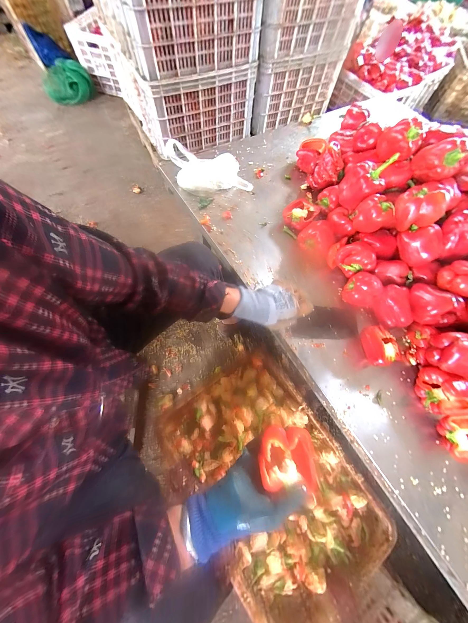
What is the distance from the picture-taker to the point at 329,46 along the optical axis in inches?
38.21

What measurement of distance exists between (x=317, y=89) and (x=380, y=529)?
68.72 inches

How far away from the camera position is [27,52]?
1427 millimetres

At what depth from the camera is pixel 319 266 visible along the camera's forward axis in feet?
1.889

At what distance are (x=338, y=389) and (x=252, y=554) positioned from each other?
0.398 meters

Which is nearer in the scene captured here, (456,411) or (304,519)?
(456,411)

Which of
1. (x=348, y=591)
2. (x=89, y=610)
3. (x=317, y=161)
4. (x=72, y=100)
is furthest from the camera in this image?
(x=72, y=100)

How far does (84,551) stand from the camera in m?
0.255

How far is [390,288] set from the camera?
0.496 meters

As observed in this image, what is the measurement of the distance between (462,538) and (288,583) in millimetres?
339

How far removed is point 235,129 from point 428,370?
50.92 inches

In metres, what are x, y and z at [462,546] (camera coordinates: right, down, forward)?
(0.395, 0.408, 0.362)

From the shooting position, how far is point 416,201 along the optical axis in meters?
0.446

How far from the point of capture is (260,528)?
0.274 meters

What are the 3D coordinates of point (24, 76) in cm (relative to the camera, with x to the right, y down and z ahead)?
(-139.6, -157.4, 139.9)

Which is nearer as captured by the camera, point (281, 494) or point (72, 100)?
point (281, 494)

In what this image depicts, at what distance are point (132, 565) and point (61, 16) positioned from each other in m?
2.721

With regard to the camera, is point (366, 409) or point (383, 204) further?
point (383, 204)

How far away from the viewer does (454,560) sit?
0.358m

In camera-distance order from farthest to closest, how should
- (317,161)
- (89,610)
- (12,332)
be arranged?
(317,161)
(89,610)
(12,332)

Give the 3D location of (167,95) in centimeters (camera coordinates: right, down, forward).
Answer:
(-26.0, -85.0, 82.5)

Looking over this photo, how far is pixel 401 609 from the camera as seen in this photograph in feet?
1.464

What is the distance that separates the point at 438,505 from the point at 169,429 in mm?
587
